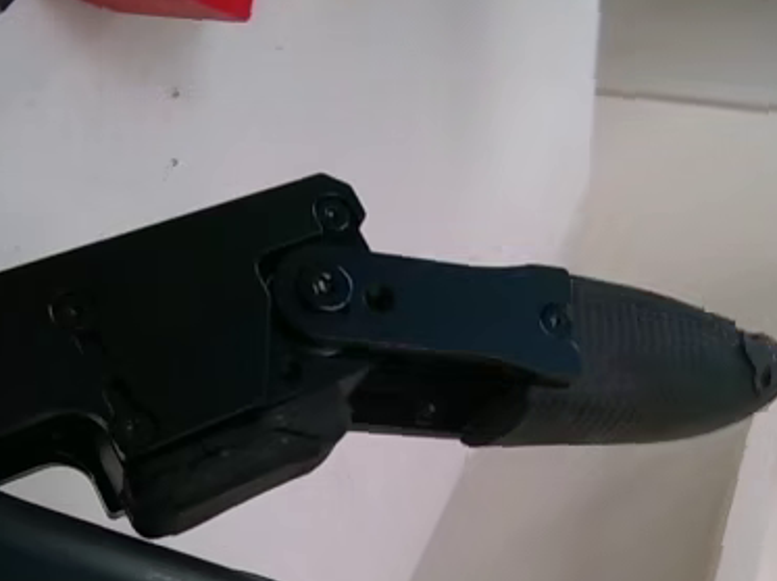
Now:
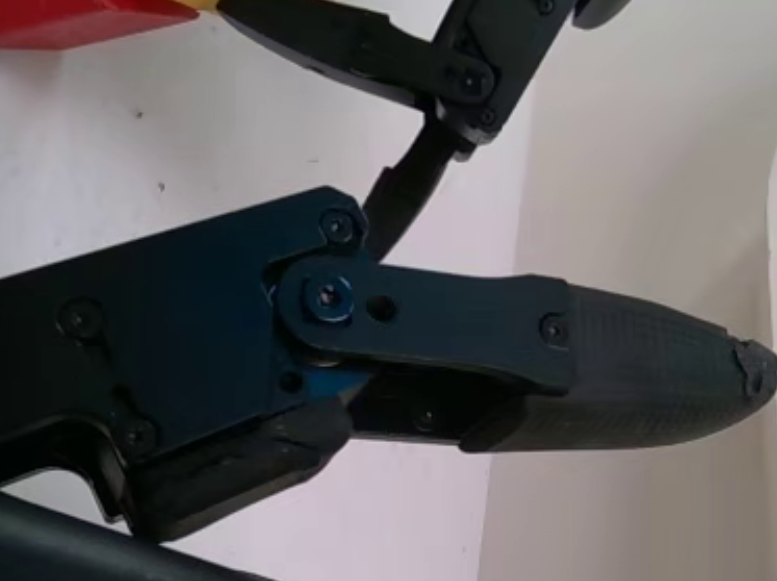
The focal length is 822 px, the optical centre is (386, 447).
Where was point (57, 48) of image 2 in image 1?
[112, 9]
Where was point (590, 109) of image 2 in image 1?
[624, 245]
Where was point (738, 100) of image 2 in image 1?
[761, 279]
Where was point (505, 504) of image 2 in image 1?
out of view
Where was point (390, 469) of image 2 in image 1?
[325, 509]
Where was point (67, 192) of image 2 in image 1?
[82, 139]
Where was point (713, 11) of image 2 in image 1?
[761, 193]
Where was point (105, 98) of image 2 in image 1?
[147, 71]
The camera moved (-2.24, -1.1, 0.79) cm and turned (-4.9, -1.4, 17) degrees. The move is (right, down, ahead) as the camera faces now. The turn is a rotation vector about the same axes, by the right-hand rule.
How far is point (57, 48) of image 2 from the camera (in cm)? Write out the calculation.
Same point in image 1: (112, 9)
Lens distortion: small
With the camera's turn undone = (112, 9) rotated by (4.9, 1.4, -17) degrees = (-9, 23)
Disparity in x = -9 - 57 = -66 px
Pixels from centre = -9 - 386 = -395 px
Depth = (focal length · move right - pixels from centre · move ahead) / disparity = (822 · (-2.24) - (-395) · 0.79) / (-66) = (-1841.28 - (-312.05)) / (-66) = -1529.23 / (-66) = 23.2 cm
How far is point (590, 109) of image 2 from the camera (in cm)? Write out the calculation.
Same point in image 1: (624, 245)
Lens distortion: small
With the camera's turn undone = (624, 245) rotated by (4.9, 1.4, -17) degrees = (570, 101)
Disparity in x = 570 - 590 = -20 px
Pixels from centre = 570 - 386 = 184 px
Depth = (focal length · move right - pixels from centre · move ahead) / disparity = (822 · (-2.24) - 184 · 0.79) / (-20) = (-1841.28 - 145.36) / (-20) = -1986.64 / (-20) = 99.3 cm
